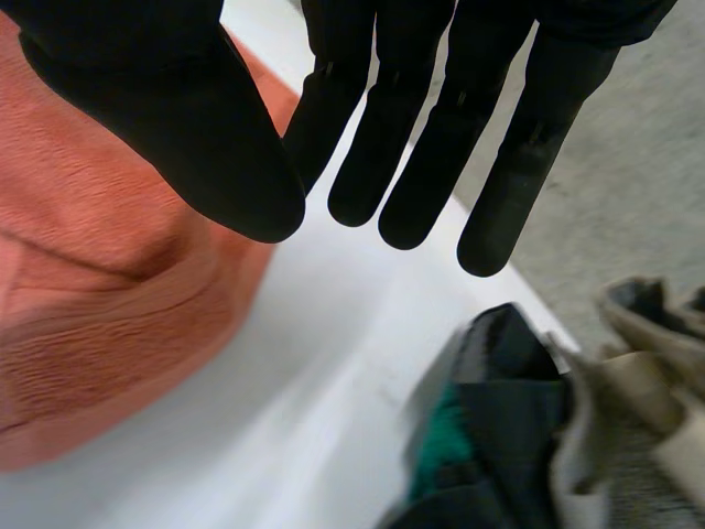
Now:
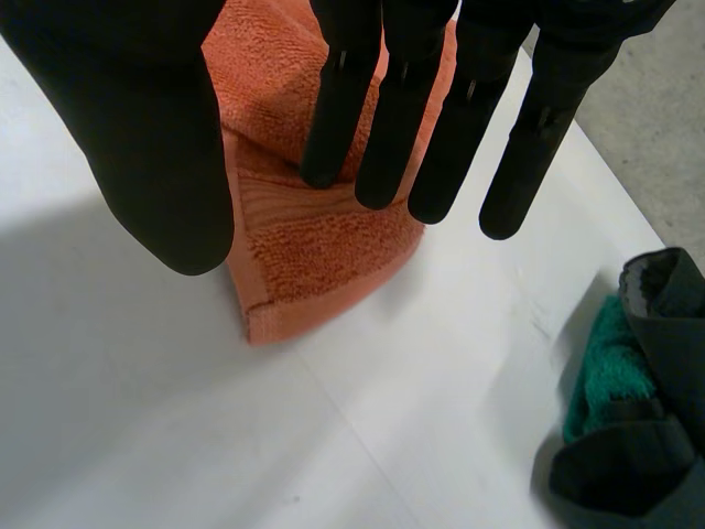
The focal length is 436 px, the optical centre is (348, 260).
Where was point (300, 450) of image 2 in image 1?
out of view
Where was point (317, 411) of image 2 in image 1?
out of view
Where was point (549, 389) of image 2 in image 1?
[393, 459]
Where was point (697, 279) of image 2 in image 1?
[526, 334]
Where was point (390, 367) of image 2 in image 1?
[197, 466]
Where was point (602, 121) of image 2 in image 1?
[465, 183]
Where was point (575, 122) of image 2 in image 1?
hidden
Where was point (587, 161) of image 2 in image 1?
[454, 220]
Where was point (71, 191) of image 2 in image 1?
out of view
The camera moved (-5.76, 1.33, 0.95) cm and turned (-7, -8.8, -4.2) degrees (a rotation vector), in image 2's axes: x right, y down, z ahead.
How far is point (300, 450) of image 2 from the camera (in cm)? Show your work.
Same point in image 1: out of view, so can't triangulate
Depth by eye ≈ 14.8 cm
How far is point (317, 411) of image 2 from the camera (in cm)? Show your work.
Same point in image 1: out of view, so can't triangulate
Depth by eye ≈ 15.9 cm
